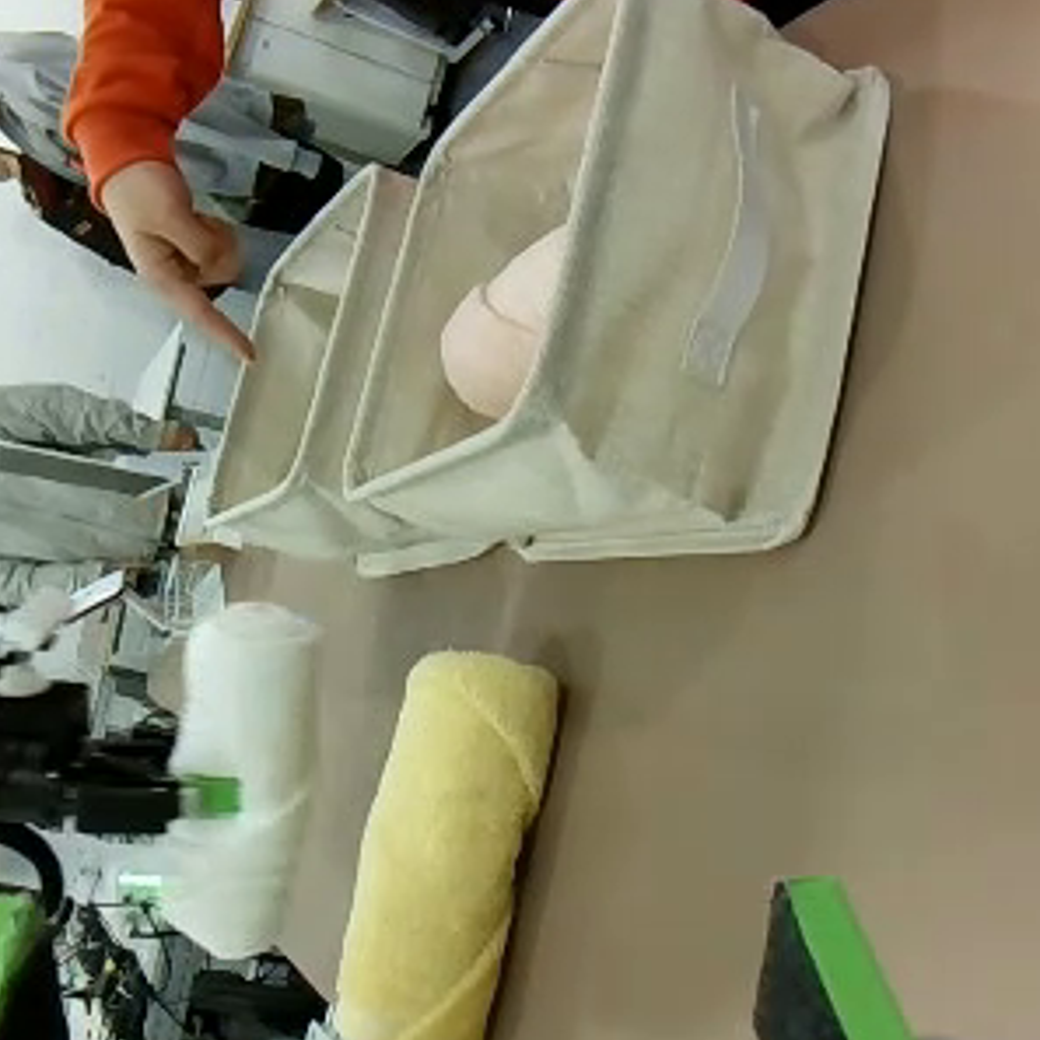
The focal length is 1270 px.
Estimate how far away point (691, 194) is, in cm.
46.2
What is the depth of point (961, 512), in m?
0.408
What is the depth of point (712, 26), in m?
0.472
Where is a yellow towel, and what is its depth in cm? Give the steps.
Location: (470, 758)
Edges: (361, 846), (508, 881)
Span in the image = sqrt((508 - 361)**2 + (881 - 846)**2) = 151 px
True span ~ 7.7 cm
Distance from the camera = focal length * true span / span in the image = 1270 * 7.7 / 151 = 64.8 cm
